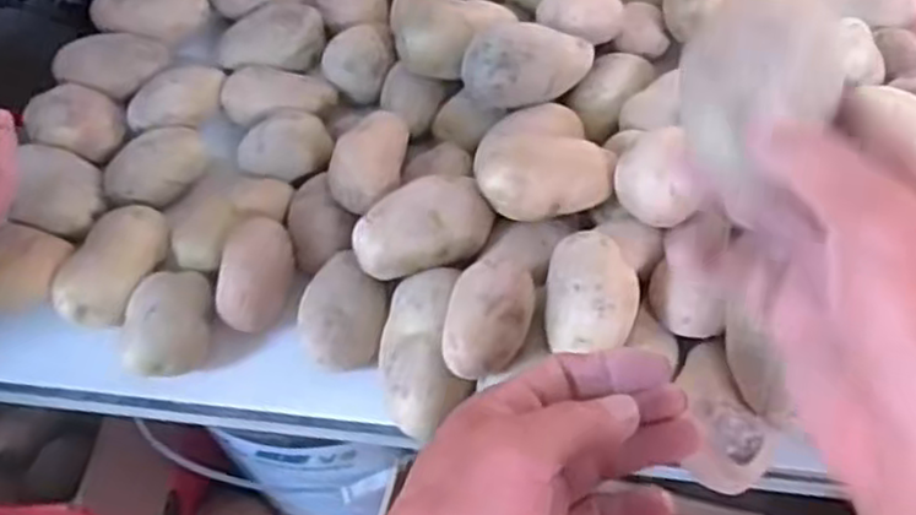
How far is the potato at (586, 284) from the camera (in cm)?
48.9
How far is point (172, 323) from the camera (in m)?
0.51
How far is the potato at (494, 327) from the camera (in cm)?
47.8
